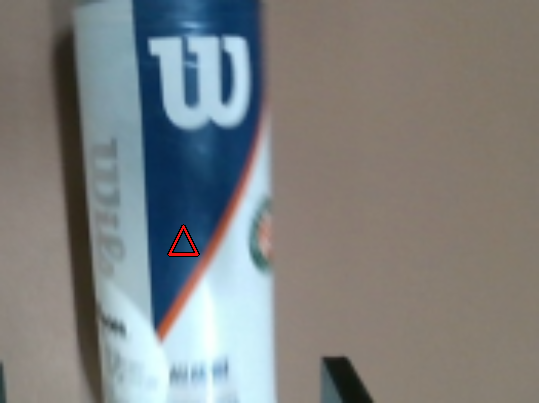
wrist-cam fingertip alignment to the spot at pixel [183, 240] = right 6 mm / up 32 mm
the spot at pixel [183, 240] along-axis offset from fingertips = 31 mm
